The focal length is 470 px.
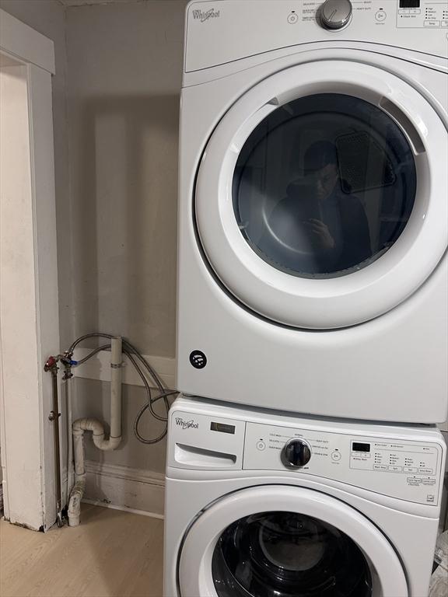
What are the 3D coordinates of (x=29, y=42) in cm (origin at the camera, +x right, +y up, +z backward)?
(-62, 81, -149)

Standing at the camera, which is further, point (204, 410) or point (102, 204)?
point (102, 204)

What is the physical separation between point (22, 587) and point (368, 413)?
1.33 metres

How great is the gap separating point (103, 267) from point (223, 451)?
0.98 metres

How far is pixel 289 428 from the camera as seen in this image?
1.05 m

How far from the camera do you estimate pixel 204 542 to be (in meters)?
1.10

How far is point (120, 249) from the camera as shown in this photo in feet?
5.83

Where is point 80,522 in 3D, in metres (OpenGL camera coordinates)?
(-0.57, -0.90, -1.88)

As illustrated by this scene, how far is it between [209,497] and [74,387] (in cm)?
101

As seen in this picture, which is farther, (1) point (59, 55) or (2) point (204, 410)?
(1) point (59, 55)

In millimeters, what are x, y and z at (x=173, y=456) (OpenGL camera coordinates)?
(-121, -376, -1115)

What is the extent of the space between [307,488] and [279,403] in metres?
0.20

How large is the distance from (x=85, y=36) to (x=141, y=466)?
164cm

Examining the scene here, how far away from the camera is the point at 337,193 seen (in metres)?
1.06

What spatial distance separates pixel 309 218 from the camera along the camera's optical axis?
1.07 m

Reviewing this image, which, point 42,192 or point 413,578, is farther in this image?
point 42,192

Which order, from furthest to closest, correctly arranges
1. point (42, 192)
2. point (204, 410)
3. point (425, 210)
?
point (42, 192) → point (204, 410) → point (425, 210)

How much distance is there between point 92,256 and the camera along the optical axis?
1815 millimetres

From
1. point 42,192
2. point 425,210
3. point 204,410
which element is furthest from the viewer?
point 42,192

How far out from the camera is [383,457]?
101 centimetres

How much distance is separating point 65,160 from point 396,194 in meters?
1.25

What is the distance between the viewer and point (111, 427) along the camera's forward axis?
1.86 metres

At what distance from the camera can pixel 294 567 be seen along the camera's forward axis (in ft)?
3.91
